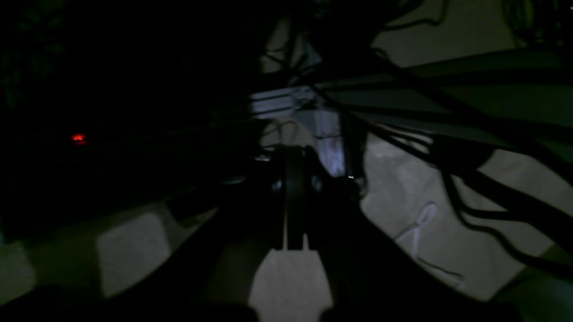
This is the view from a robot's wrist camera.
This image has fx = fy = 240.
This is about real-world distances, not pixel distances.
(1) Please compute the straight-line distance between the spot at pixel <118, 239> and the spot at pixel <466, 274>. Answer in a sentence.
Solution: Taking depth into account, the spot at pixel <118, 239> and the spot at pixel <466, 274> are 1087 millimeters apart.
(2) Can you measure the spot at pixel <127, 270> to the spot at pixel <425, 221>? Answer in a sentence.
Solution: The vector from the spot at pixel <127, 270> to the spot at pixel <425, 221> has a length of 852 millimeters.
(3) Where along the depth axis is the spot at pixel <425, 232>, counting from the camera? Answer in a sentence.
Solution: The z-distance from the camera to the spot at pixel <425, 232> is 785 millimeters.
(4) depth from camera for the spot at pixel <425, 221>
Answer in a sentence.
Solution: The distance between the lens and the spot at pixel <425, 221> is 775 millimeters.
